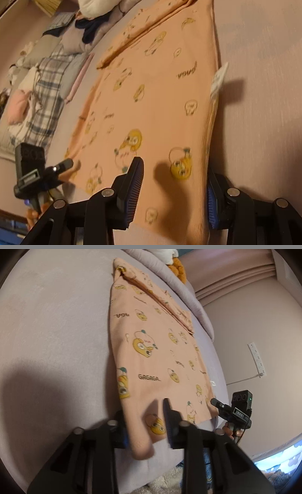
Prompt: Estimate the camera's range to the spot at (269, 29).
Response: About 0.083m.

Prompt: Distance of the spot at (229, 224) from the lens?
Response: About 0.059m.

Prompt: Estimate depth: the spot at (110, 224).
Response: About 0.066m.

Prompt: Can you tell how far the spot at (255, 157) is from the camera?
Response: About 0.077m.

